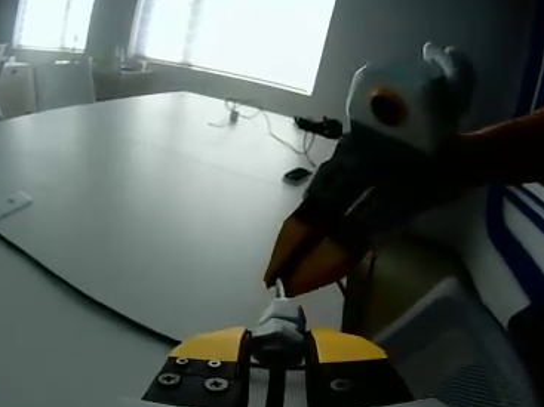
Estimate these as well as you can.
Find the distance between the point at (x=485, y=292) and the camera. Approximately 173.5 centimeters.
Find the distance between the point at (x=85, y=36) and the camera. Approximately 269.2 centimeters.
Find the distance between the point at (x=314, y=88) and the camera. Approximately 222.9 centimeters.
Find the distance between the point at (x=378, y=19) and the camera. Approximately 189.1 centimeters.
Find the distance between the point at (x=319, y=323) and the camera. Approximately 40.4 centimeters.
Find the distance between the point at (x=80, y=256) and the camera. Approximately 39.9 centimeters.
